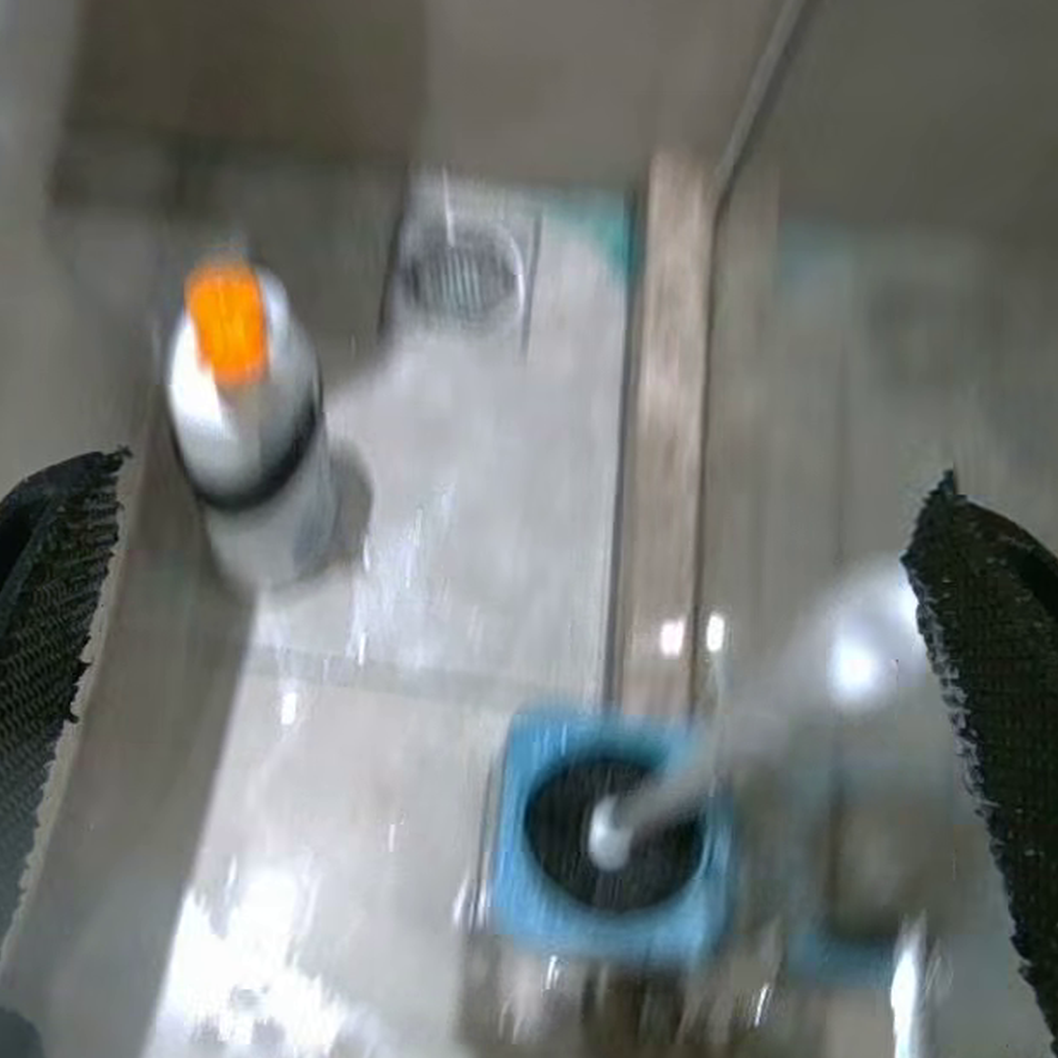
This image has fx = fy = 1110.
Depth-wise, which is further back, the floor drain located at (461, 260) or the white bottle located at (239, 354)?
That would be the floor drain.
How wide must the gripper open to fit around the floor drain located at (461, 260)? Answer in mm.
Looks like 81 mm.
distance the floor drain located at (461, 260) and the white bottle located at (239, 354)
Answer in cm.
approx 36.6 cm
